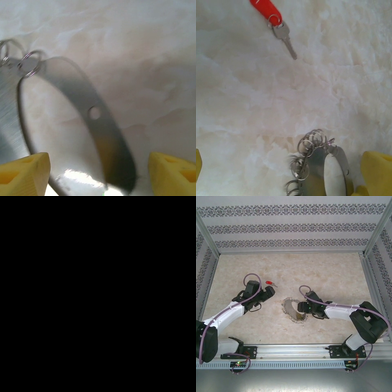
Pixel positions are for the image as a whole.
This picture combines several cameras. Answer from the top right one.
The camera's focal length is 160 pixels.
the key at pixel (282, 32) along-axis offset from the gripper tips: 15.6 cm
